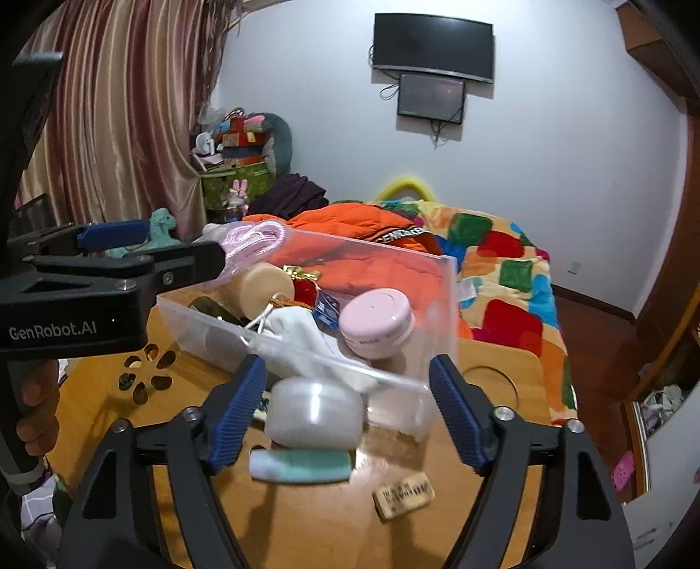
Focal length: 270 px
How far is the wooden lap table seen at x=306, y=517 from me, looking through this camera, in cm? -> 13.4cm
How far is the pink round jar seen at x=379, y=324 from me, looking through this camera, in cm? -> 20.3cm
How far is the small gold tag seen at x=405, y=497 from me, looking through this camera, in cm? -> 14.0cm
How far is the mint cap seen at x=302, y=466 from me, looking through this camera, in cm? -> 15.4cm
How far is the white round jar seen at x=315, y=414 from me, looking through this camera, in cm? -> 14.2cm
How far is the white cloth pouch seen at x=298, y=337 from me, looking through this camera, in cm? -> 18.7cm
